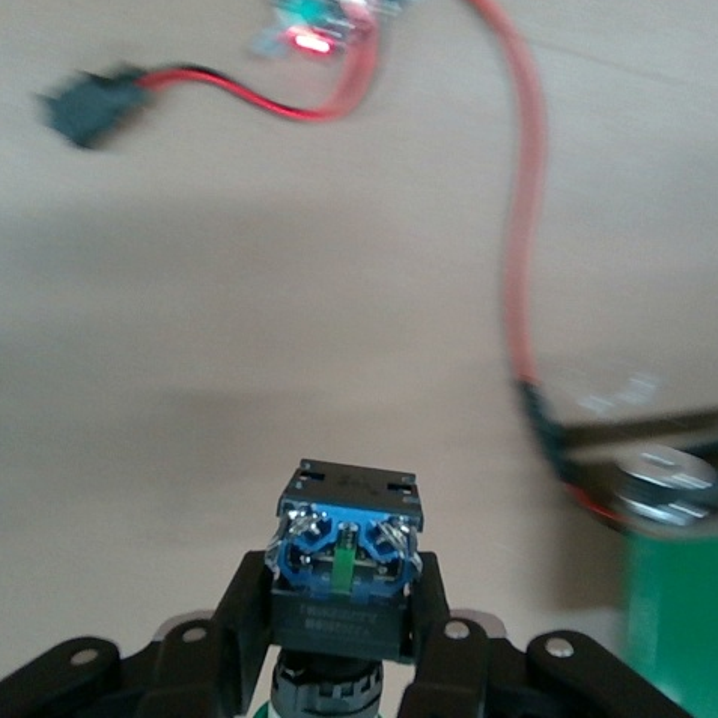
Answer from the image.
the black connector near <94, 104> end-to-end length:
1.4 inches
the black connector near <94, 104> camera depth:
8.5 inches
